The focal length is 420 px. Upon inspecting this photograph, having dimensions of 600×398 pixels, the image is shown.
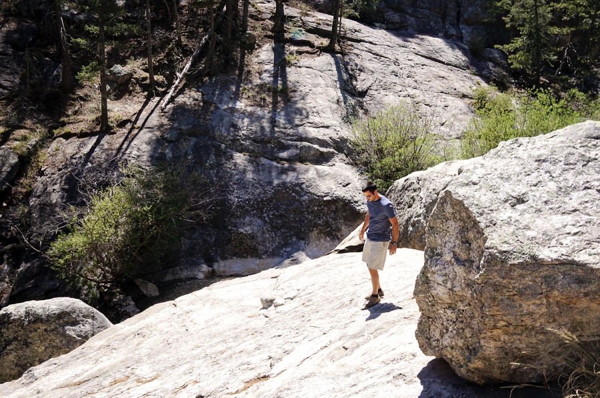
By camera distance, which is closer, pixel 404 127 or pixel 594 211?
pixel 594 211

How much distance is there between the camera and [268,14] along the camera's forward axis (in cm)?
2331

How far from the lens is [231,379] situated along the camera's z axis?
204 inches

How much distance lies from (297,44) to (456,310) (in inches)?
789

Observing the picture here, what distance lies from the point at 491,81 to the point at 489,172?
900 inches

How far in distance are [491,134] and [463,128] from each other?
6150 millimetres

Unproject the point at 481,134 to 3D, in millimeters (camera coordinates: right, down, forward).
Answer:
(5702, -2019, 13164)

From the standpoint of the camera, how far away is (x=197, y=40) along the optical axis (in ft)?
70.2

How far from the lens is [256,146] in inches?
648

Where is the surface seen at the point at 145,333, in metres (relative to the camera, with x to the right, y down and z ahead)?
(-2.90, 2.51, 7.85)

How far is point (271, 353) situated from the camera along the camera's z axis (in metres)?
5.59

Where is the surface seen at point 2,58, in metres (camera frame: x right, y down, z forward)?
(-13.64, -6.43, 19.22)

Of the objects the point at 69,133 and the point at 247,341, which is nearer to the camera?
the point at 247,341

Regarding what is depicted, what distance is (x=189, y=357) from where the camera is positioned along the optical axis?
6.35m

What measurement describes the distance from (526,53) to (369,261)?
21904mm

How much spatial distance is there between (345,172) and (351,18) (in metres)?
14.6

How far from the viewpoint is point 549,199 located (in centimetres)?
337

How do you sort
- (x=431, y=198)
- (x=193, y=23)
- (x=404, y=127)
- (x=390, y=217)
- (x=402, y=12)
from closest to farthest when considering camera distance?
(x=390, y=217) → (x=431, y=198) → (x=404, y=127) → (x=193, y=23) → (x=402, y=12)

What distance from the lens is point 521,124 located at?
42.2ft

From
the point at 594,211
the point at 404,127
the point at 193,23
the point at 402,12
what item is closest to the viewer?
the point at 594,211

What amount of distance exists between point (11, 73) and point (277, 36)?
41.0ft

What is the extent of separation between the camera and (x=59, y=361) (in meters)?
7.79

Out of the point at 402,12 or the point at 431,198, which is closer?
the point at 431,198
